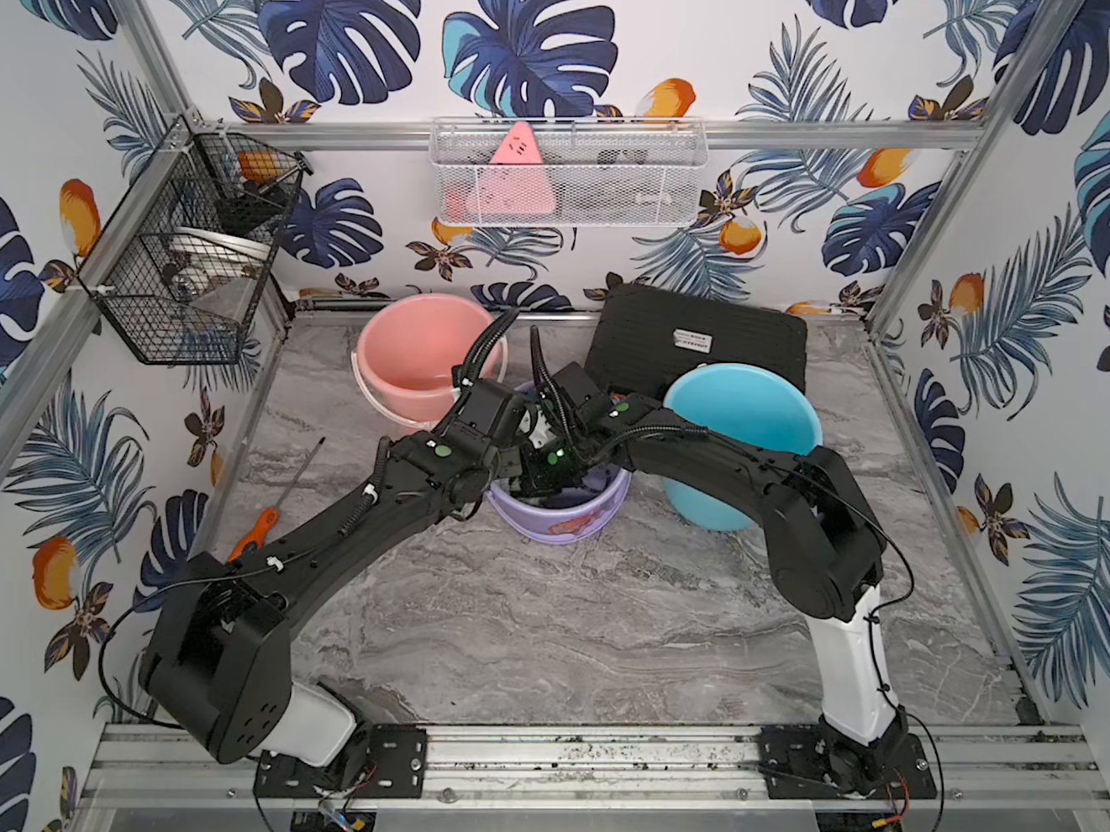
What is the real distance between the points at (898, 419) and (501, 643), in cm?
79.5
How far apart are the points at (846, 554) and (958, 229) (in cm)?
78.6
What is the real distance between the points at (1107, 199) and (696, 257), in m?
0.570
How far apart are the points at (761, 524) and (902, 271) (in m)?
0.836
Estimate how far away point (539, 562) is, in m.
0.924
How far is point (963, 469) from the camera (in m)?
1.022
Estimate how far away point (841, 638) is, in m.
0.570
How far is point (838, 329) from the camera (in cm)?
122.7
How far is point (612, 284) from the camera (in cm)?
121.0
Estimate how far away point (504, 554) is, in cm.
93.5
